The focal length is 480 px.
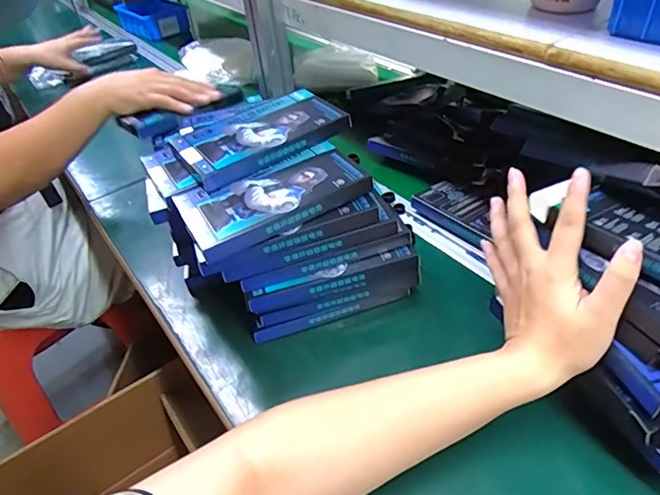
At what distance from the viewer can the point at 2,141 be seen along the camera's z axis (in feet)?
2.173

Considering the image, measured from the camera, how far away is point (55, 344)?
4.481 ft

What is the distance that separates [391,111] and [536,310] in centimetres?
46.9

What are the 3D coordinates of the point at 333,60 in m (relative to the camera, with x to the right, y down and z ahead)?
(0.008, -0.367, 0.933)

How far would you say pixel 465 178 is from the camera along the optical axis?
0.617 meters

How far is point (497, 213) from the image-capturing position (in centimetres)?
41.4

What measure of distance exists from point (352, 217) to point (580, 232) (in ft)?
0.602

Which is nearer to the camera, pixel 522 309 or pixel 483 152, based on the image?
pixel 522 309

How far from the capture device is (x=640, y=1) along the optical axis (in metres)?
0.362

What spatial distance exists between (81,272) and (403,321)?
65.2cm

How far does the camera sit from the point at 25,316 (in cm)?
86.1

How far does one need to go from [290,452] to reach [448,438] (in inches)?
4.74

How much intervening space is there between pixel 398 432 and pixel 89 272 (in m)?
0.754

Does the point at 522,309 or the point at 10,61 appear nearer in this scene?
the point at 522,309

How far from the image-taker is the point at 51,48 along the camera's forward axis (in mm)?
1072

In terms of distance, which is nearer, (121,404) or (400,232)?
(400,232)

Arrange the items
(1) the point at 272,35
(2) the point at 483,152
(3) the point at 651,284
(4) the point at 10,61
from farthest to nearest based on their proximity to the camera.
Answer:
(4) the point at 10,61 → (1) the point at 272,35 → (2) the point at 483,152 → (3) the point at 651,284

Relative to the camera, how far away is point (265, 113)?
0.516m

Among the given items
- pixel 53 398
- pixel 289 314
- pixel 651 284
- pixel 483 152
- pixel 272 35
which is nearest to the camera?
pixel 651 284

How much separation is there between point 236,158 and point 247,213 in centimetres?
7.3

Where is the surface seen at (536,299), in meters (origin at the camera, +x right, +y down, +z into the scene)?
(0.157, 0.040, 0.360)

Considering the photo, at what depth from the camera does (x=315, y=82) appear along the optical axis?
3.029ft

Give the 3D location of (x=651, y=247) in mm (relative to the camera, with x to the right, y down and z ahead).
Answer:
(230, 0, 337)
